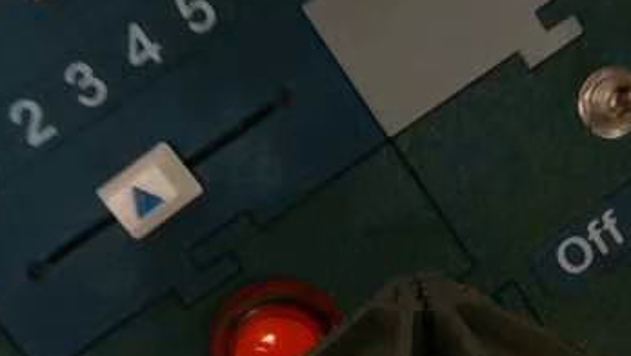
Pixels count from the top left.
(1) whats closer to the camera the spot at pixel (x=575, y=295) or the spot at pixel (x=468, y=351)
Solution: The spot at pixel (x=468, y=351) is in front.
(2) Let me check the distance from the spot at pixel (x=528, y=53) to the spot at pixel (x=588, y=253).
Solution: The distance is about 0.052 m.
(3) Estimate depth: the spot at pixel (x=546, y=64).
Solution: Approximately 0.186 m.
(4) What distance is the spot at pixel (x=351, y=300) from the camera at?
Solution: About 0.191 m.
